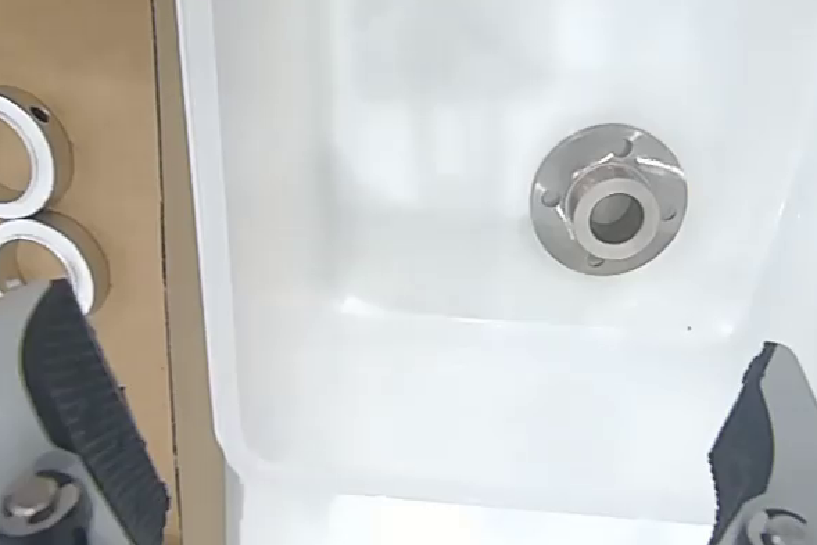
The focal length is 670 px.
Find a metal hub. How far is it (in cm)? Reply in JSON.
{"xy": [606, 197], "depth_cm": 23.4}
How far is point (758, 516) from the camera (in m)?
0.083
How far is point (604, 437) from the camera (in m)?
0.259
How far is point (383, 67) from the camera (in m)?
0.236
